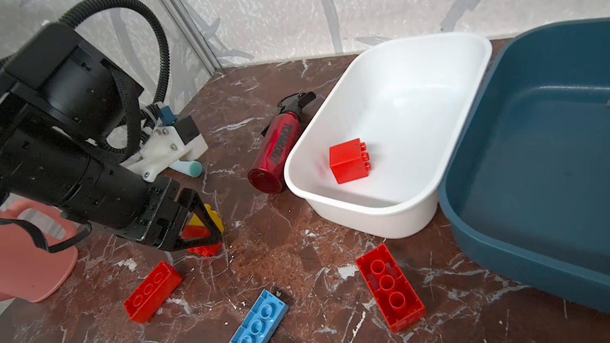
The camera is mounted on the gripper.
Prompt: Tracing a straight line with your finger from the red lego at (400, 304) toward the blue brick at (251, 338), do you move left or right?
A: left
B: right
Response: A

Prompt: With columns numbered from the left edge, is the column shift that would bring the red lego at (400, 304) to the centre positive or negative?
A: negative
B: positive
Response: A

